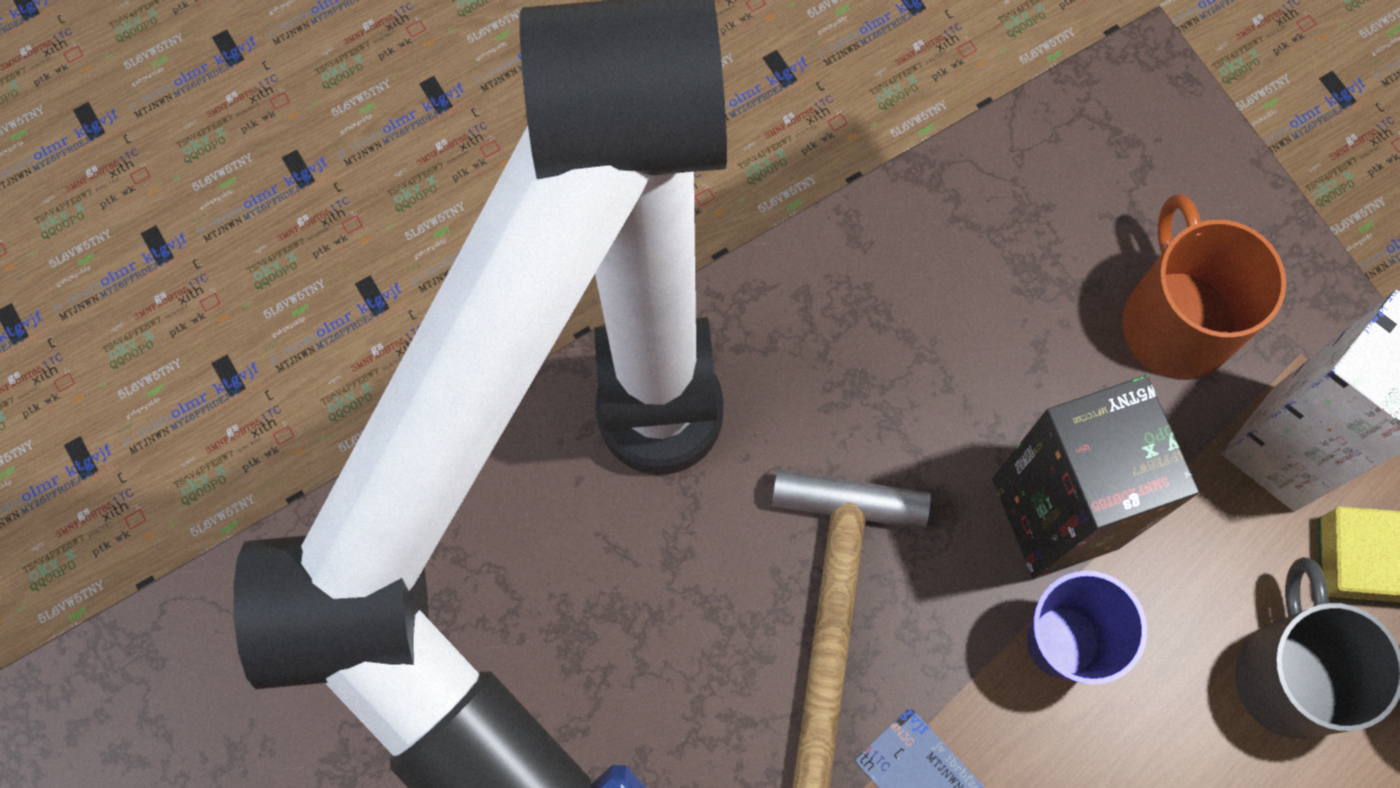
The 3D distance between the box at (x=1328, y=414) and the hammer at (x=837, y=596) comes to 34 cm.
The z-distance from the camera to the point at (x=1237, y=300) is 117 cm.
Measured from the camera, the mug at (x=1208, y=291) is 119 cm away.
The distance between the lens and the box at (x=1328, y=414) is 100 cm.
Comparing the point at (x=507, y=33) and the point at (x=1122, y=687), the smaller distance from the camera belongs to the point at (x=1122, y=687).
